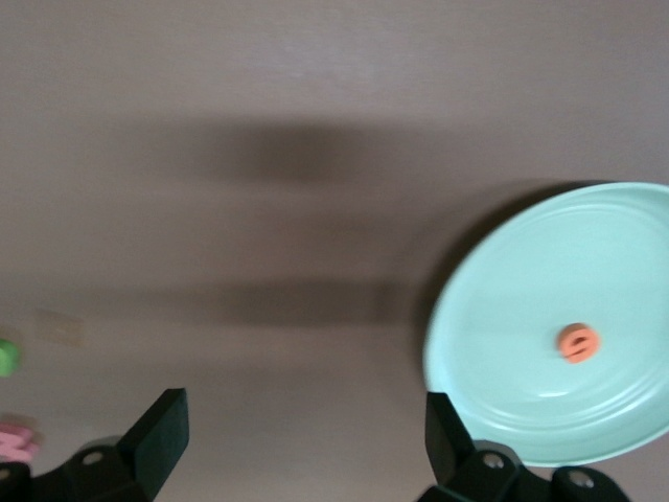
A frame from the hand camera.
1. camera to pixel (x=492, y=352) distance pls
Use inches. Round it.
10
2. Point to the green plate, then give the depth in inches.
(x=502, y=314), 10 in
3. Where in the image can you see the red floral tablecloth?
No red floral tablecloth visible
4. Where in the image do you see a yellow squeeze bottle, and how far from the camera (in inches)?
Not in the image
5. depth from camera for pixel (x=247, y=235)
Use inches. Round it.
10
